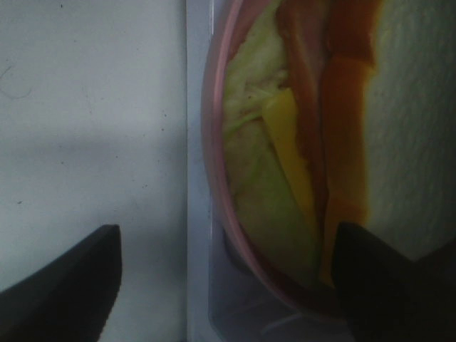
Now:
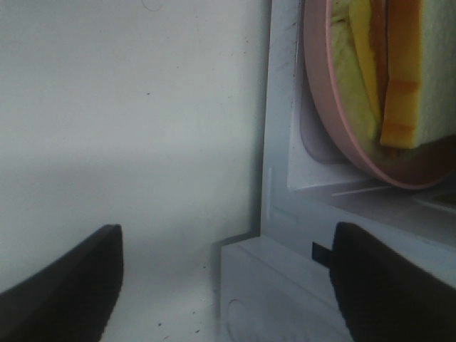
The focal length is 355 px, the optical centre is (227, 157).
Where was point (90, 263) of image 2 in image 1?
on the gripper
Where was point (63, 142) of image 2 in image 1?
out of view
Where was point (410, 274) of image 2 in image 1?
on the gripper
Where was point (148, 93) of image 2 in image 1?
[19, 202]
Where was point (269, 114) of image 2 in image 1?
[188, 216]
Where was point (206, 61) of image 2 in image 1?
[106, 148]
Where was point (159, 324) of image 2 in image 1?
out of view
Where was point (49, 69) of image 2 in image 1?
out of view
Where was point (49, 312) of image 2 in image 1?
on the gripper
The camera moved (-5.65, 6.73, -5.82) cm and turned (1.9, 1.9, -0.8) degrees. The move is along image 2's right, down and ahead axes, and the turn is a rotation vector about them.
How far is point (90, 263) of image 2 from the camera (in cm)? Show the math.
In image 1: it moves with the camera, so can't triangulate
Estimated depth: about 9.2 cm
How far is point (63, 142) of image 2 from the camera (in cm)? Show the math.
In image 1: out of view, so can't triangulate
Estimated depth: about 20.7 cm
